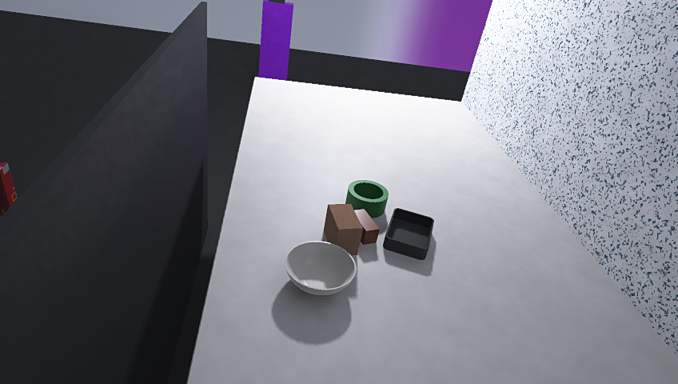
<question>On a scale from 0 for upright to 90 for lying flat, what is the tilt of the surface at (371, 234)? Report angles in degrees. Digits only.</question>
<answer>1</answer>
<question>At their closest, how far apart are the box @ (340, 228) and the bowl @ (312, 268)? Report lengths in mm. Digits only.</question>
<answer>15</answer>
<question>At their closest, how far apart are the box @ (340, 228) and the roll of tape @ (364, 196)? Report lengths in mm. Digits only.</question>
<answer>69</answer>
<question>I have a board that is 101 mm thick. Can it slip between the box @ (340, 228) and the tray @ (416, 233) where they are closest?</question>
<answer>No</answer>
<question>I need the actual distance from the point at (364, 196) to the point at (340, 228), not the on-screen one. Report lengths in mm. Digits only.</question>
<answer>265</answer>
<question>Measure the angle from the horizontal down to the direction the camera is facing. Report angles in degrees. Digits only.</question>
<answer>32</answer>
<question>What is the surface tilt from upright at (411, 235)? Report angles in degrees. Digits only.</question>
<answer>90</answer>
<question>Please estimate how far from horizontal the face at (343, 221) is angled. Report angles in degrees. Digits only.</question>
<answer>0</answer>
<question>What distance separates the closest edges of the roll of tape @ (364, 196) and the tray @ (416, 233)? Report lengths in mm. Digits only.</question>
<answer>27</answer>
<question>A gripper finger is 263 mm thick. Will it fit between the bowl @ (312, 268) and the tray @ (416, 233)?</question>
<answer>No</answer>
